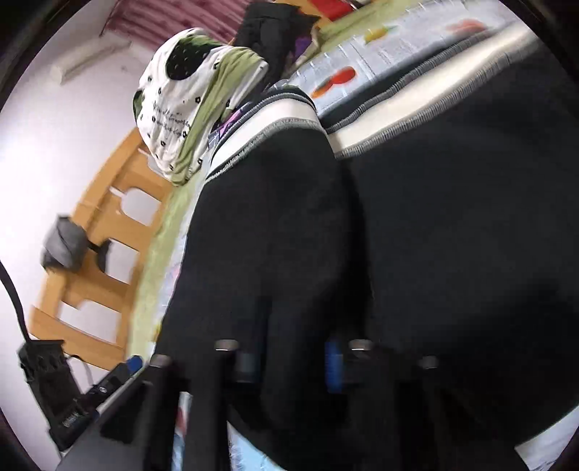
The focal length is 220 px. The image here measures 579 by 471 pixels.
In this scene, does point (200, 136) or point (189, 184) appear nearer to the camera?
point (200, 136)

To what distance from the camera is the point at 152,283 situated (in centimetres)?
53.2

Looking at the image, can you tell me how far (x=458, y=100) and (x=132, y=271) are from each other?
0.96m

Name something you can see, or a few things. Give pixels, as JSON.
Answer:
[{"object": "white cuffs", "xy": [275, 117]}, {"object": "black pants", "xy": [415, 236]}]

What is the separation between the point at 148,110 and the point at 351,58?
78.3 centimetres

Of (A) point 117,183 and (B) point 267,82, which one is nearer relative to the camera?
(B) point 267,82

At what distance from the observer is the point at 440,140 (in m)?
0.10

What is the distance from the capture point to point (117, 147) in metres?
0.70

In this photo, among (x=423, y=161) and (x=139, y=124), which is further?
(x=139, y=124)

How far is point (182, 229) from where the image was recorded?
19.20 inches

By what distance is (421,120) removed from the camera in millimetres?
116

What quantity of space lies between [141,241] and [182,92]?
0.57 meters

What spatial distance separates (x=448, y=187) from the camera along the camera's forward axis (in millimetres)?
94

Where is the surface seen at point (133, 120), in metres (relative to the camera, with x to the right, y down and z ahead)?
(-0.809, -0.640, 0.772)

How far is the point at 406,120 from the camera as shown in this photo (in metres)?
0.12

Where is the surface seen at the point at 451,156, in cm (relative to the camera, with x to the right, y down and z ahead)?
(9.0, -5.2, 9.7)

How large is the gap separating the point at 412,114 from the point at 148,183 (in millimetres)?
1022

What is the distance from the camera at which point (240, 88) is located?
1.659 feet
